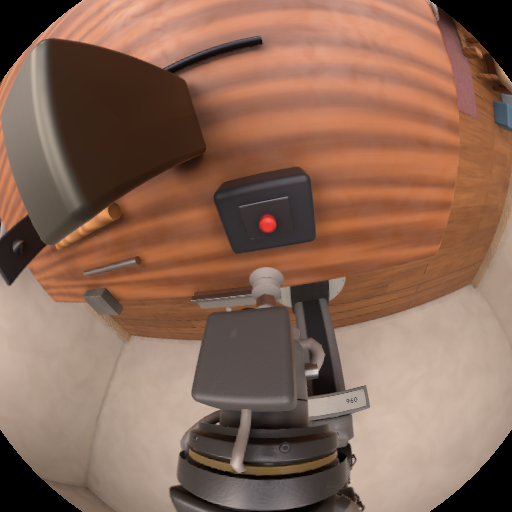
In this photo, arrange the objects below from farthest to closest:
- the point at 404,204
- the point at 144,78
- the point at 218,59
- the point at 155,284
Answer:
the point at 155,284 → the point at 404,204 → the point at 218,59 → the point at 144,78

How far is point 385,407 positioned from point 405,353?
59.2cm

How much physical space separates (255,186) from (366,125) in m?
0.16

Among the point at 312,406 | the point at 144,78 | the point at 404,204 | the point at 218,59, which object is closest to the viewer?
the point at 144,78

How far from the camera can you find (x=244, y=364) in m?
0.05

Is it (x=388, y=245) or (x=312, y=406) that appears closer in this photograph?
(x=388, y=245)

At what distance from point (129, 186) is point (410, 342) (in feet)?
7.51

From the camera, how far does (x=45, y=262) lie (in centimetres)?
33.3

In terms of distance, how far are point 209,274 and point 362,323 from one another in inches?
79.00

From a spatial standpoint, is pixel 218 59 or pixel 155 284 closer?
pixel 218 59

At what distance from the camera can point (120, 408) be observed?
4.325ft

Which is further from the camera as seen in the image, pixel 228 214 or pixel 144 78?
pixel 228 214

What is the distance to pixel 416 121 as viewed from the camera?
13.2cm

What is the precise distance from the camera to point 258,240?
0.20 meters

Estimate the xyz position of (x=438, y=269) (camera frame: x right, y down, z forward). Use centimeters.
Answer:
(183.2, 13.5, 122.8)

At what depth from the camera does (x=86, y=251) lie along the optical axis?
292mm

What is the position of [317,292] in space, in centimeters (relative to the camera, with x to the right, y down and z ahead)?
(35.6, 21.1, 102.6)

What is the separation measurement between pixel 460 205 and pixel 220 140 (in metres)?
1.84

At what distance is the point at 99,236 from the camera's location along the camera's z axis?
266mm

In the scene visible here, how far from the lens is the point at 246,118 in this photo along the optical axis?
0.539ft

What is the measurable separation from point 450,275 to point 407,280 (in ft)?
2.62

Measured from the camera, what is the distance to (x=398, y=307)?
1576 mm

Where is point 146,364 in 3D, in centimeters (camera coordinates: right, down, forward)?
(-143.3, 142.0, 185.6)
